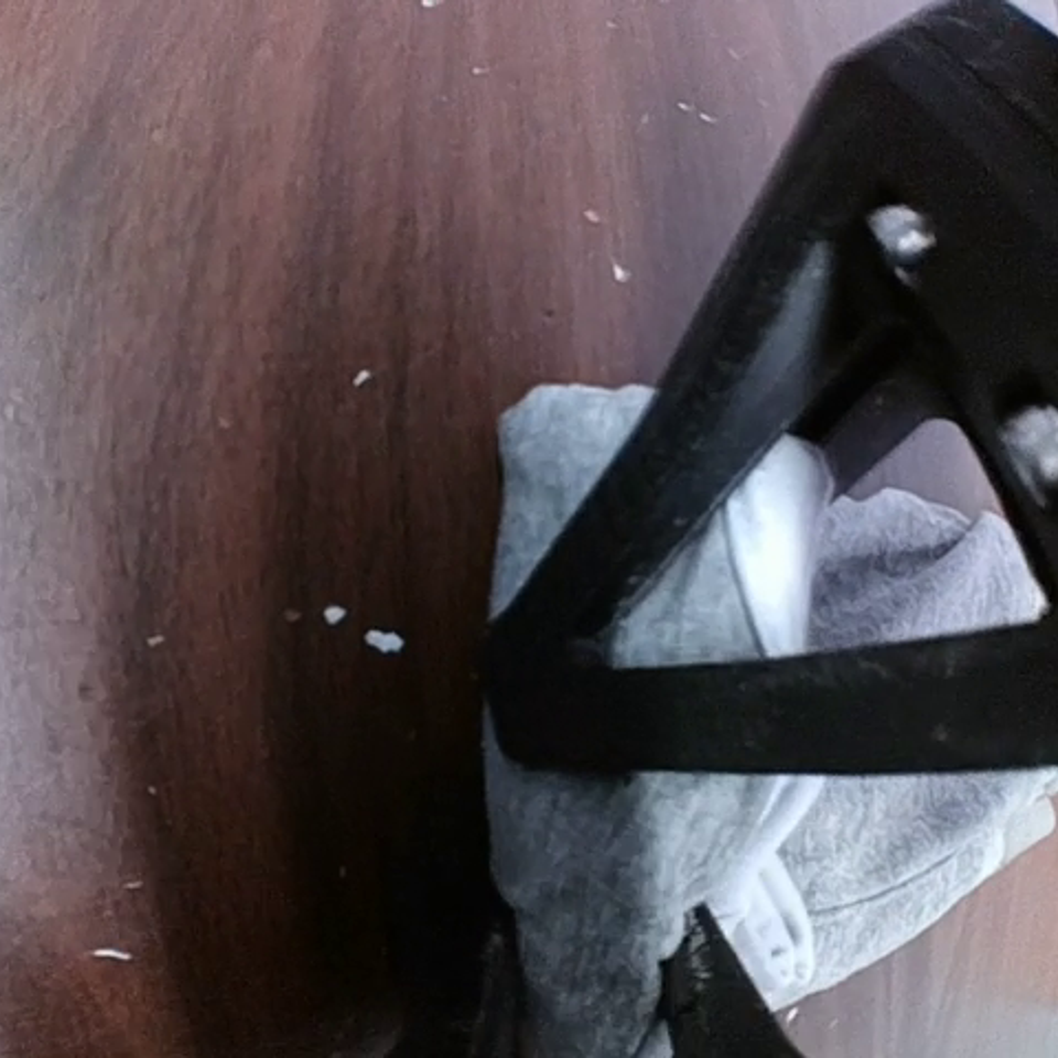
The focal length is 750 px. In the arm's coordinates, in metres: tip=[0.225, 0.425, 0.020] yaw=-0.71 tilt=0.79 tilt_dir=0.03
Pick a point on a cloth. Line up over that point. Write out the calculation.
Cloth: at (600, 860)
Going straight down, the gripper lands at: (552, 902)
Offset right in the picture ≈ -0.010 m (measured in the arm's xy plane; from this camera angle, the point appears right of the landing spot)
Offset up in the picture ≈ 0.016 m
Picture right, in the arm's axes = (cos(yaw), sin(yaw)) = (cos(-0.71), sin(-0.71)) = (0.758, -0.652)
Picture up, in the arm's axes = (-sin(yaw), cos(yaw)) = (0.652, 0.758)
Move = offset right * picture right + offset up * picture up = -0.010 * (0.758, -0.652) + 0.016 * (0.652, 0.758) = (0.003, 0.019) m
Target = tip + move = (0.225, 0.425) + (0.003, 0.019) = (0.228, 0.444) m
Distance to move = sqrt(0.003^2 + 0.019^2) = 0.019 m
Lined up before moving (within 0.02 m)? 0.019 < 0.02, so yes
